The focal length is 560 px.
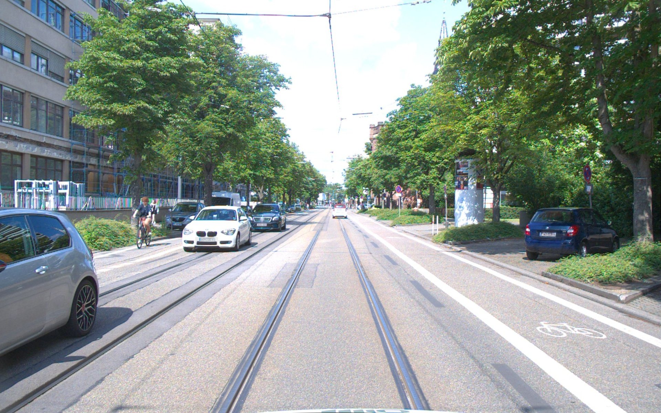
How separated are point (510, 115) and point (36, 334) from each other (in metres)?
25.7

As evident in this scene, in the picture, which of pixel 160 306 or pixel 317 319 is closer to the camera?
pixel 317 319

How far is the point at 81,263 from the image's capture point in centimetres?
628

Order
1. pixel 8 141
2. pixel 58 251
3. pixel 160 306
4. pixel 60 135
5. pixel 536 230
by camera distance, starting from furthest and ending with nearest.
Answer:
pixel 60 135 > pixel 8 141 > pixel 536 230 > pixel 160 306 > pixel 58 251

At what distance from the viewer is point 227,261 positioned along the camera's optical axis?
1491 centimetres

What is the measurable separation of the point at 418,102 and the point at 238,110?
15125 mm

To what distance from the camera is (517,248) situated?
20.1 m

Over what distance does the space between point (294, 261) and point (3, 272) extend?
10.4 meters

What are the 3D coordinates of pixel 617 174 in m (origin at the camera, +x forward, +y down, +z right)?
(22.07, -1.08, 11.18)

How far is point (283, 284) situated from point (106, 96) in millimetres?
15091

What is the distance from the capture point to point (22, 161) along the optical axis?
129ft

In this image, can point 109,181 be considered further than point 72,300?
Yes

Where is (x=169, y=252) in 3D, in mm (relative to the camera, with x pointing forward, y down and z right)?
(17743, 1496, -5303)

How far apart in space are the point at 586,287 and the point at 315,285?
16.9ft

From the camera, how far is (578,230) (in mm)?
15224

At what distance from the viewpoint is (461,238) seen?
77.1 ft

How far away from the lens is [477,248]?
2058cm

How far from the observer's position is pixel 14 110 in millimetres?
38249

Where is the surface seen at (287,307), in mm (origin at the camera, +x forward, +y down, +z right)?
(8351, 1499, -721)

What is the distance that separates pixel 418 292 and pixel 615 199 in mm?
17250

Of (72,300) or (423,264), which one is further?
(423,264)

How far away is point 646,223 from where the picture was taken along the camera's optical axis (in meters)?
14.2

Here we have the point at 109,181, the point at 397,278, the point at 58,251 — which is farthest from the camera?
the point at 109,181
